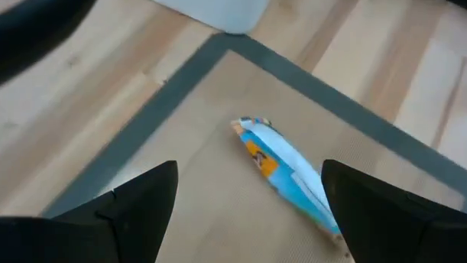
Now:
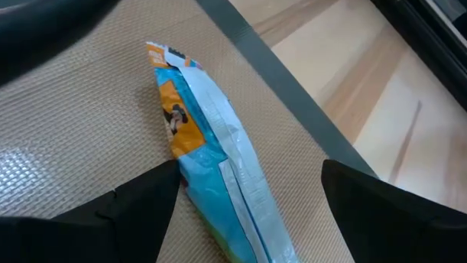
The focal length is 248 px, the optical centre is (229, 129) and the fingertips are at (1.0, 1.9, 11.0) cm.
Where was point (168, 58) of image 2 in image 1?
[243, 125]
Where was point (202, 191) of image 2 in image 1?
[287, 191]
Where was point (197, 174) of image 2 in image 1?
[281, 183]
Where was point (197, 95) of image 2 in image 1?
[266, 142]
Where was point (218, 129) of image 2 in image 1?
[284, 156]
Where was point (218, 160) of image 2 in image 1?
[289, 173]
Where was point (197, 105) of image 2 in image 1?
[268, 148]
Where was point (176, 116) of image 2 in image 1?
[259, 156]
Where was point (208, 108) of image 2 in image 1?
[274, 147]
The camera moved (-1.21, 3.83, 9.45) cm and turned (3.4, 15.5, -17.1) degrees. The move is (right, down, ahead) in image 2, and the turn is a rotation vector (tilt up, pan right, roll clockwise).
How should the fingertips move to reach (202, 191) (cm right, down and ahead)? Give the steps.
In image 1: (287, 191)
Lens distortion: small
Corrected for the turn = (287, 191) rotated by (-3.4, -15.5, 17.1) degrees = (197, 210)
Shift in y = 210 − 191 = 19 px
Pixels from centre = 210 − 129 = 81 px
Depth = (focal length × move down − pixels from centre × move ahead) / shift = (248 × 3.83 − 81 × 9.45) / 19 = (949.84 − 765.45) / 19 = 184.39 / 19 = 9.7 cm
Right of the camera = (x − centre x) × depth / focal length = (202 − 229) × 9.7 / 248 = -1.1 cm
Down from the camera = (y − centre y) × depth / focal length = (191 − 129) × 9.7 / 248 = 2.4 cm
Offset = (right, down, depth) − fingertips = (-1.1, 2.4, 9.7) − (1.0, 1.9, 11.0) = (-2.1, 0.5, -1.3) cm
Between the fingers? maybe
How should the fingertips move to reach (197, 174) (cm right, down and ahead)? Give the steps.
In image 1: (281, 183)
Lens distortion: small
Corrected for the turn = (281, 183) rotated by (-3.4, -15.5, 17.1) degrees = (194, 201)
Shift in y = 201 − 174 = 27 px
Pixels from centre = 201 − 129 = 72 px
Depth = (focal length × move down − pixels from centre × move ahead) / shift = (248 × 3.83 − 72 × 9.45) / 27 = (949.84 − 680.4) / 27 = 269.44 / 27 = 10.0 cm
Right of the camera = (x − centre x) × depth / focal length = (197 − 229) × 10.0 / 248 = -1.3 cm
Down from the camera = (y − centre y) × depth / focal length = (174 − 129) × 10.0 / 248 = 1.8 cm
Offset = (right, down, depth) − fingertips = (-1.3, 1.8, 10.0) − (1.0, 1.9, 11.0) = (-2.3, -0.1, -1.0) cm
Between the fingers? maybe
